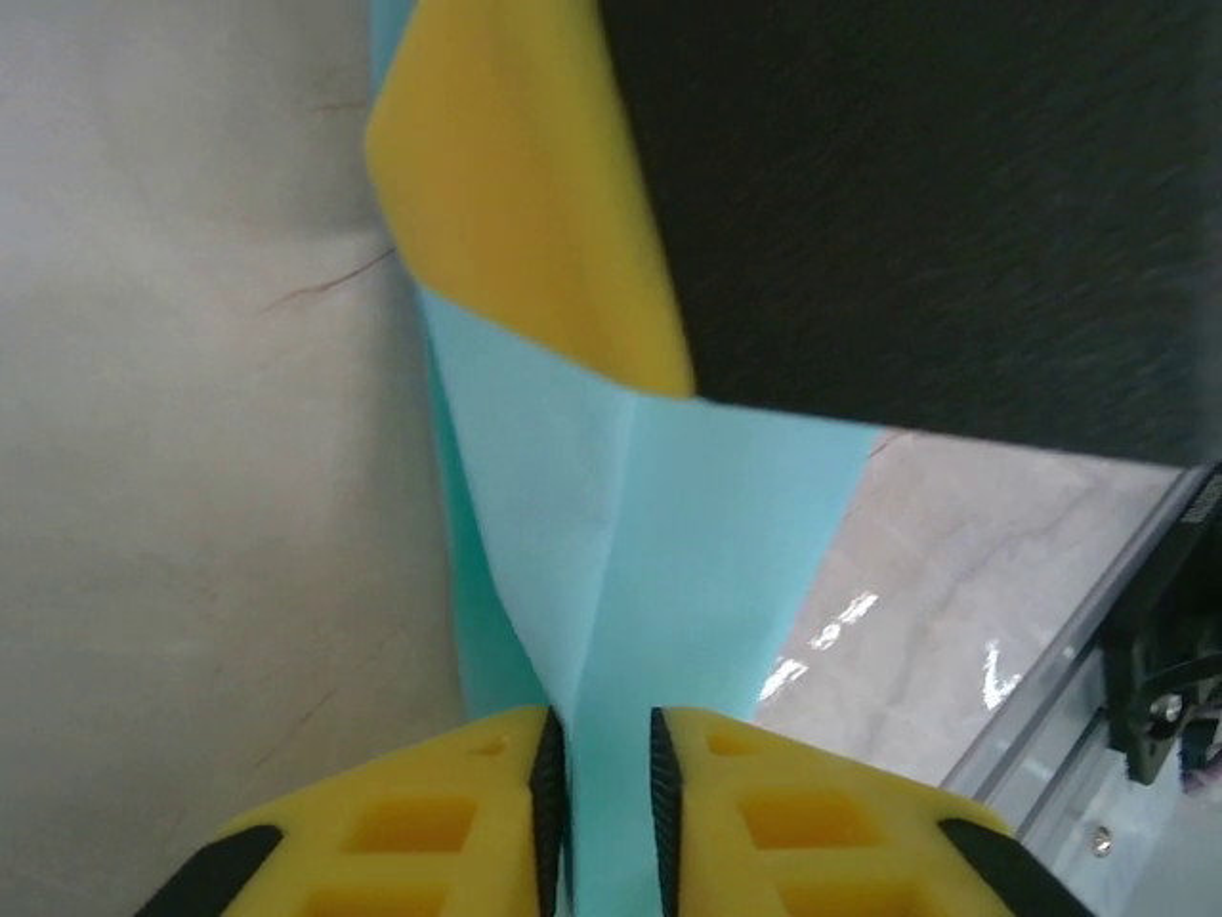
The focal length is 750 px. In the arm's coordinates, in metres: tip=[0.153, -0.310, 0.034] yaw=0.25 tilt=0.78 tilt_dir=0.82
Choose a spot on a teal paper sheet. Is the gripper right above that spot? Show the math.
Teal paper sheet: pixel (638, 539)
Spot straight below the gripper: (555, 719)
Error right in the picture ~ 0.020 m
Error up in the picture ~ 0.022 m
Picture right, in the arm's axes = (cos(yaw), sin(yaw)) = (cos(0.25), sin(0.25)) = (0.969, 0.247)
Picture up, in the arm's axes = (-sin(yaw), cos(yaw)) = (-0.247, 0.969)
Move = error right * picture right + error up * picture up = 0.020 * (0.969, 0.247) + 0.022 * (-0.247, 0.969) = (0.014, 0.026) m
Target = tip + move = (0.153, -0.310) + (0.014, 0.026) = (0.167, -0.284) m
Length of the move = sqrt(0.014**2 + 0.026**2) = 0.030 m
Lined up (within 0.02 m)? 0.030 >= 0.02, so no
